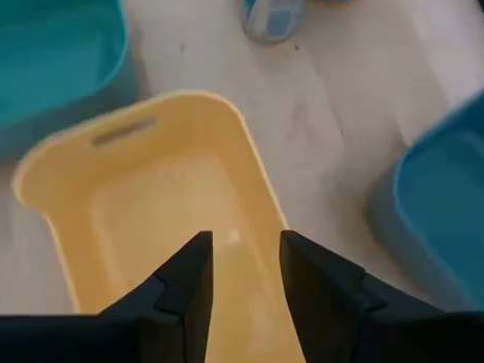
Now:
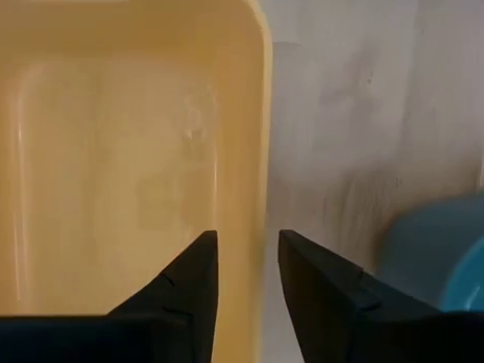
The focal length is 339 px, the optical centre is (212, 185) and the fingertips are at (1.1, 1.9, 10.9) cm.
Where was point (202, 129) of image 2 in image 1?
[219, 185]
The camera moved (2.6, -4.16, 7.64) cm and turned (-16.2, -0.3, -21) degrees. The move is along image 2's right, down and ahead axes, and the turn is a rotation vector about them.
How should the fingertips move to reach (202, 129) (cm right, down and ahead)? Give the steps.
Same point in image 1: (219, 185)
Lens distortion: small
Without the rotation = (219, 185) rotated by (16.2, 0.3, 21) degrees = (239, 92)
Parallax in x = 239 − 202 = 37 px
Pixels from centre = 239 − 212 = 27 px
Depth = (focal length × move right − pixels from centre × move ahead) ÷ parallax = (339 × 2.6 − 27 × 7.64) ÷ 37 = (881.4 − 206.28) ÷ 37 = 675.12 ÷ 37 = 18.2 cm
Right of the camera = (x − centre x) × depth ÷ focal length = (202 − 212) × 18.2 ÷ 339 = -0.5 cm
Down from the camera = (y − centre y) × depth ÷ focal length = (129 − 185) × 18.2 ÷ 339 = -3.0 cm
Offset = (right, down, depth) − fingertips = (-0.5, -3.0, 18.2) − (1.1, 1.9, 10.9) = (-1.6, -4.9, 7.3) cm
Would the fingertips close on that exact spot? no
